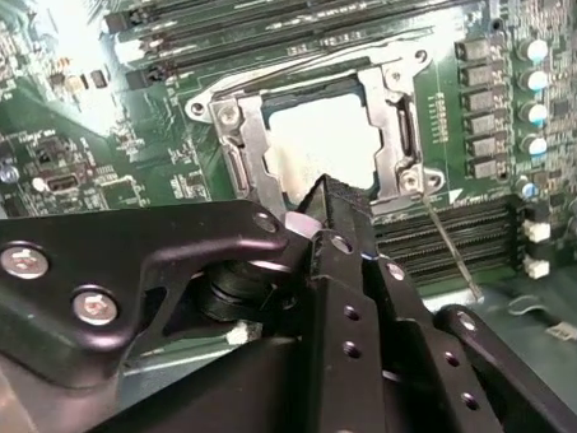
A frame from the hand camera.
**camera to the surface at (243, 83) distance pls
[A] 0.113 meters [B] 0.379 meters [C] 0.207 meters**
[C] 0.207 meters

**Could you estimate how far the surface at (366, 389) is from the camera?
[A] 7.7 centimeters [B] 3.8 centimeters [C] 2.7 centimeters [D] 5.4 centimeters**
[A] 7.7 centimeters

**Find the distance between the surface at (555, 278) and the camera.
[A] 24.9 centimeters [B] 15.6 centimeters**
[A] 24.9 centimeters

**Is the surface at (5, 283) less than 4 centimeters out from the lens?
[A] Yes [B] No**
[B] No

